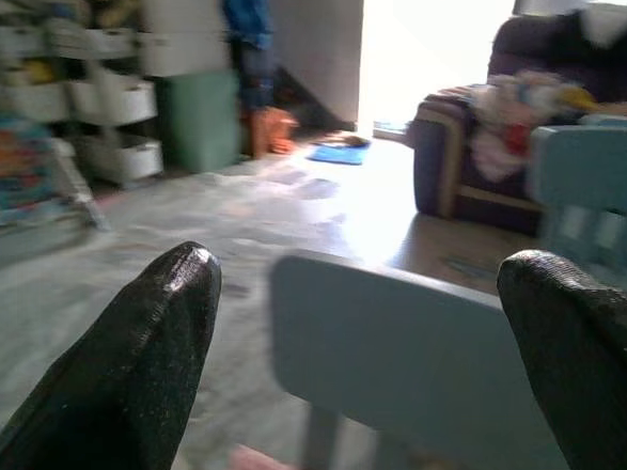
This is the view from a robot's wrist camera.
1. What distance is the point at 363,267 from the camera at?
Estimated at 46.7 centimeters.
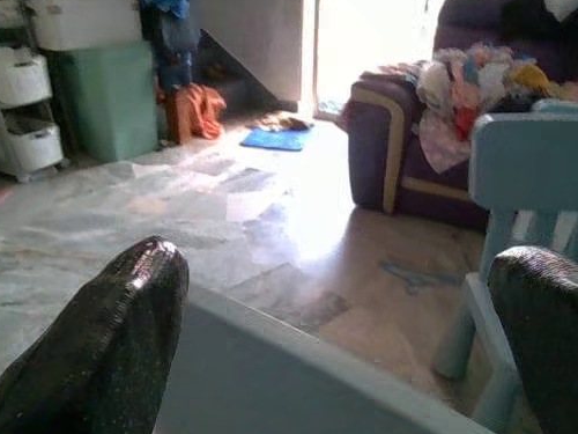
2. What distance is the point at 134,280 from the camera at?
Estimated at 7.8 centimeters.
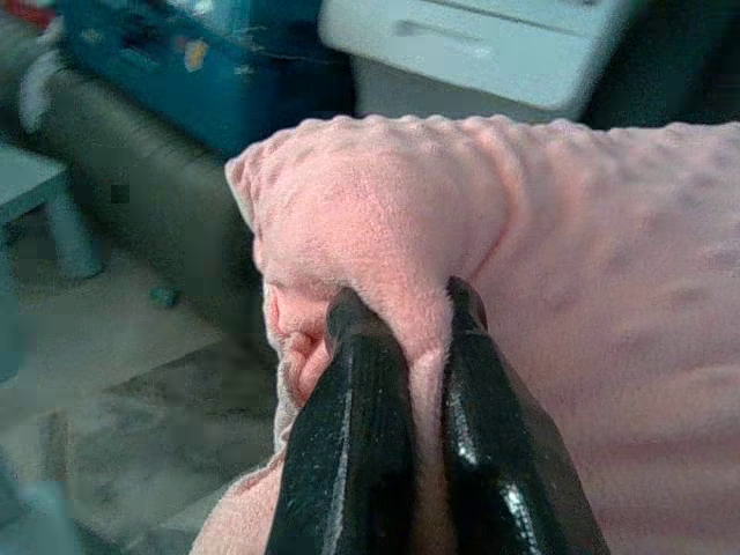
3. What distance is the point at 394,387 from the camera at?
Estimated at 6.5 centimeters.
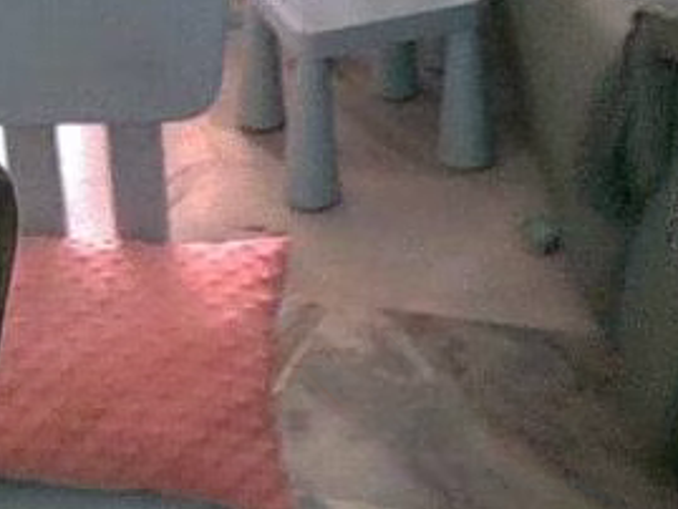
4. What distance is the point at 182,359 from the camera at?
Estimated at 77.5 centimeters.
